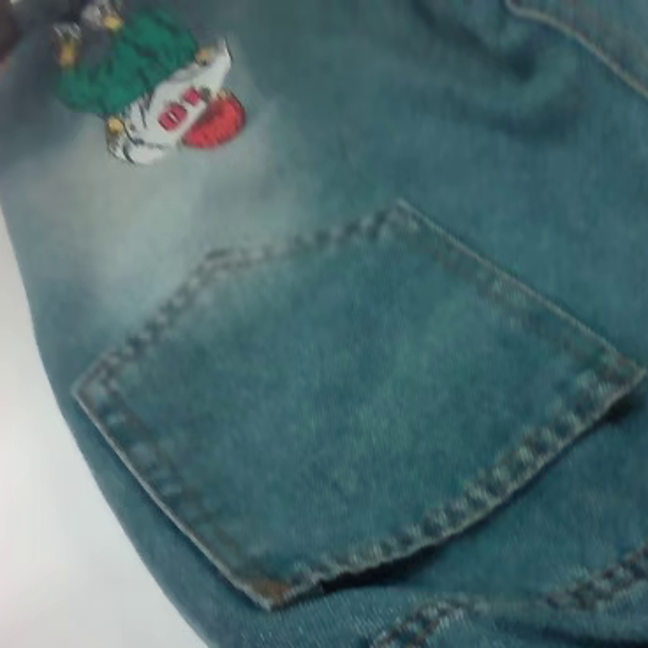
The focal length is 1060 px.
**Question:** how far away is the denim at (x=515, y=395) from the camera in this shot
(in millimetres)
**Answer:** 286 mm

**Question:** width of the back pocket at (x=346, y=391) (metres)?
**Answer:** 0.119 m

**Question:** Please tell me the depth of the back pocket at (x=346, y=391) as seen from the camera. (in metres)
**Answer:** 0.305 m

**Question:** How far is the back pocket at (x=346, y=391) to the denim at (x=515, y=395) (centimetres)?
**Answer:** 5.0 cm

